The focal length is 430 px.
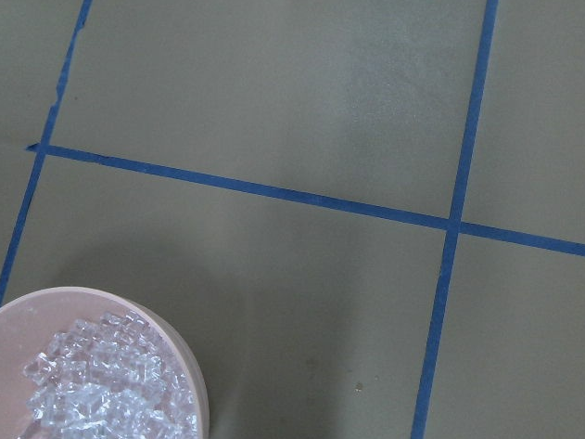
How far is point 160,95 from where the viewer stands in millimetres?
426

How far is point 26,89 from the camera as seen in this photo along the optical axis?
0.446m

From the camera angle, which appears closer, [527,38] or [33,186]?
[527,38]

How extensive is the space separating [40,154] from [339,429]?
388 mm

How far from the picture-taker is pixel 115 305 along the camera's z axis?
0.352 meters

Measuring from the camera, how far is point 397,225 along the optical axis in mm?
380

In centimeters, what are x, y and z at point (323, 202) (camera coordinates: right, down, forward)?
(2.8, -1.5, 39.1)

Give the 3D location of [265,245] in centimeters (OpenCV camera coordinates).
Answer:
(-2.5, 2.4, 39.2)

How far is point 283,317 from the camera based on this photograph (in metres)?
0.381

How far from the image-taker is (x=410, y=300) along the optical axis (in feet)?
1.213

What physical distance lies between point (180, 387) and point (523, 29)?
0.435m

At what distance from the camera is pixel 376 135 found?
0.394 metres

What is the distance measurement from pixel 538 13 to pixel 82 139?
1.487 ft

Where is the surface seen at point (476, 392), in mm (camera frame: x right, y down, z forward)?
(152, 142, 353)

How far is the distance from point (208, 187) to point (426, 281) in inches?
8.49

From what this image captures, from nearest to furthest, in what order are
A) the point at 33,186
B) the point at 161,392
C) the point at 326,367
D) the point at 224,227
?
the point at 161,392, the point at 326,367, the point at 224,227, the point at 33,186

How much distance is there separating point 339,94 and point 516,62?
162 mm

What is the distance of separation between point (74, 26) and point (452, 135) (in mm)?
400

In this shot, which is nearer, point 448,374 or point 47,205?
point 448,374

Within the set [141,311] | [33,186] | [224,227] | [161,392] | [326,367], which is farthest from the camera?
[33,186]

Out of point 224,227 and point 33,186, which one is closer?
point 224,227

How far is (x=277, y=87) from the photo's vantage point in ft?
1.354

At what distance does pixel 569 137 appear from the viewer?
37.3 cm
